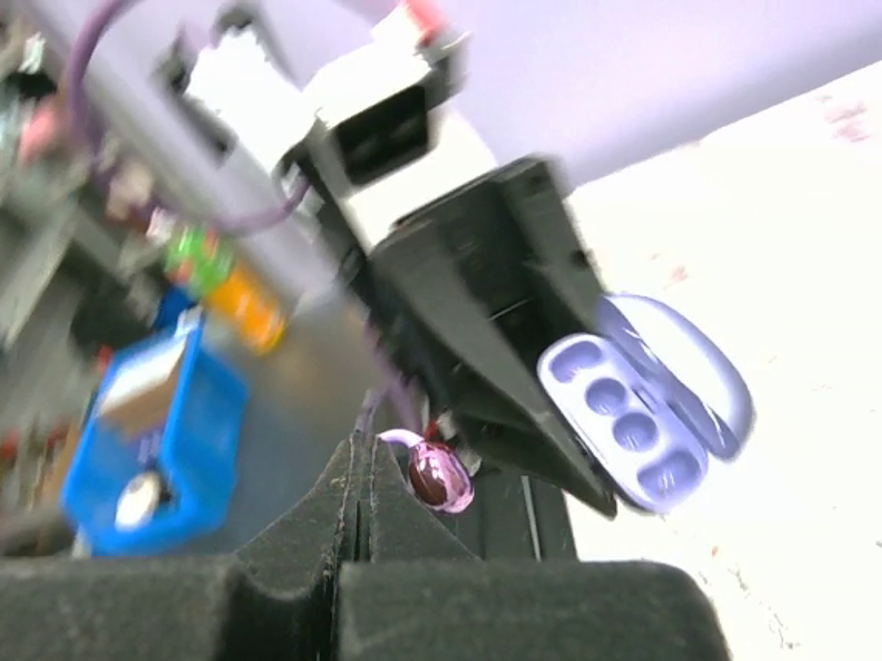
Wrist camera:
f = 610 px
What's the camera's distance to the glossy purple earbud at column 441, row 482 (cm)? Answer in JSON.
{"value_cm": 13.9}
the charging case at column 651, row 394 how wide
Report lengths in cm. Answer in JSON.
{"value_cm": 4.5}
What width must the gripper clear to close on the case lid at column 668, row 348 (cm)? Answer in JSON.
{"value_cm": 2.0}
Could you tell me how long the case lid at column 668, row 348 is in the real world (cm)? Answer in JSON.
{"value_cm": 5.3}
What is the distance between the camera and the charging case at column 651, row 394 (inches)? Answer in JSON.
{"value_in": 7.0}
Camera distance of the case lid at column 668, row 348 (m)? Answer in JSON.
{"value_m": 0.169}
